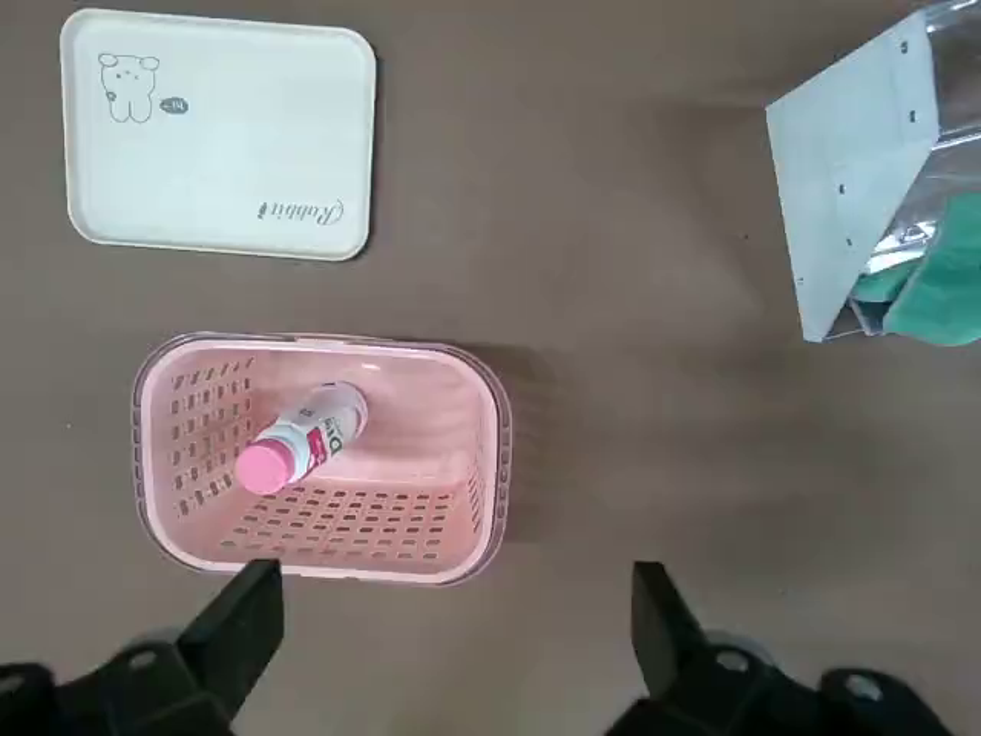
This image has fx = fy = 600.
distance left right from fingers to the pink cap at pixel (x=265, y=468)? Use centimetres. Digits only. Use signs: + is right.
-16.2

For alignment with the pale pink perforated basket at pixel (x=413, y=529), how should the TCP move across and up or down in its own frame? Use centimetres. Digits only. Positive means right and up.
(-7.4, -14.4)

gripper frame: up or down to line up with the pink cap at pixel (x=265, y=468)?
down

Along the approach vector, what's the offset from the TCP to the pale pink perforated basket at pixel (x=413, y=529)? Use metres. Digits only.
0.387

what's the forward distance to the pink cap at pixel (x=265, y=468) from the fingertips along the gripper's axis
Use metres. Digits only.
0.270

